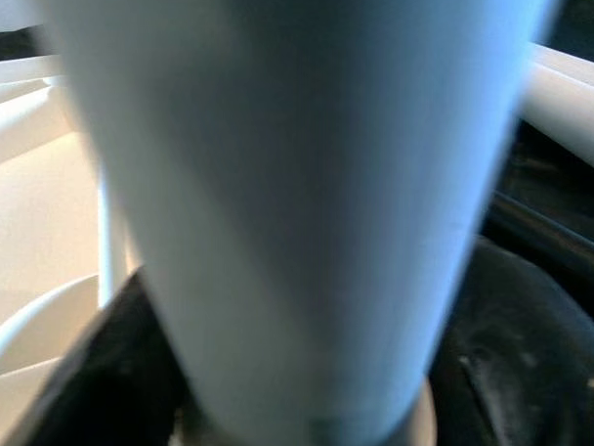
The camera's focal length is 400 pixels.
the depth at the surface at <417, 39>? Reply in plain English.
The range from the camera to the surface at <417, 39> is 4.6 centimeters.
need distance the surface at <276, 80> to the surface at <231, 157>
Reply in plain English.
A string stretched from the surface at <276, 80> to the surface at <231, 157> would measure 1.2 centimeters.
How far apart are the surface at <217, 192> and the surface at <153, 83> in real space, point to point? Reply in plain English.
The 3D distance between the surface at <217, 192> and the surface at <153, 83> comes to 1.6 centimeters.
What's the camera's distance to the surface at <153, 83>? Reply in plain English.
Measured from the camera, the surface at <153, 83> is 4.9 centimeters away.
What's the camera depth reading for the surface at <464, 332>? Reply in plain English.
Relative to the camera, the surface at <464, 332> sits at a depth of 6.3 centimeters.
